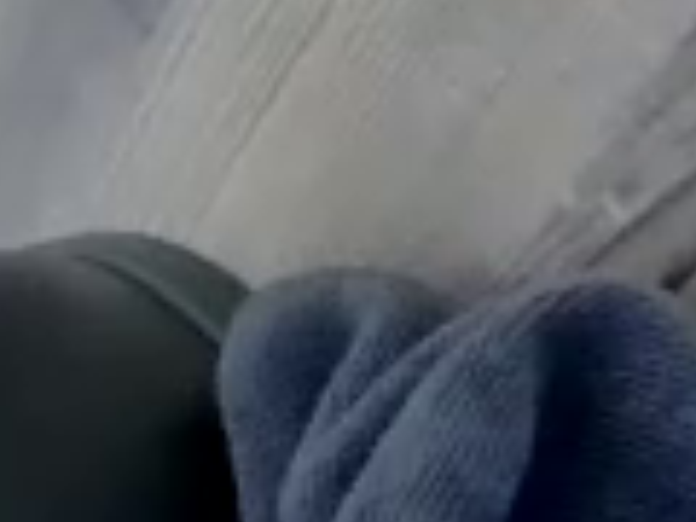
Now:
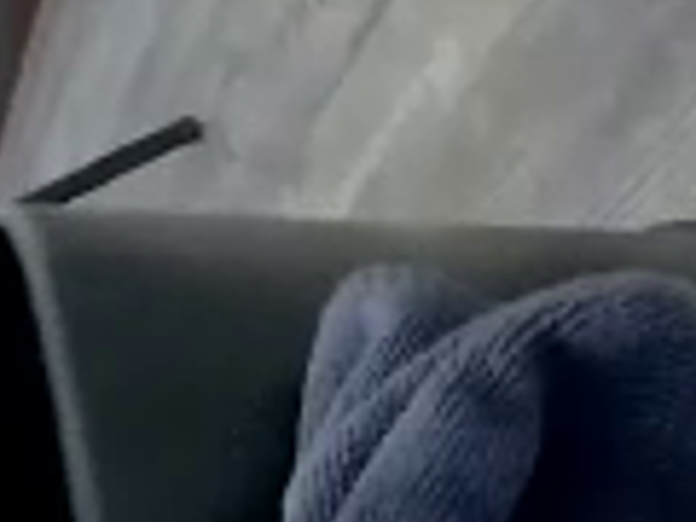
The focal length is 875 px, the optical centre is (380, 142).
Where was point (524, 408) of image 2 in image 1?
on the gripper
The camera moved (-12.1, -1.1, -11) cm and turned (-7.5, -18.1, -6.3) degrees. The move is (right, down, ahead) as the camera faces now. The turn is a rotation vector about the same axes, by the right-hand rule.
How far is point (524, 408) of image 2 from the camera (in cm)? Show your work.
Match in image 1: it moves with the camera, so can't triangulate
Depth by eye: about 10.4 cm
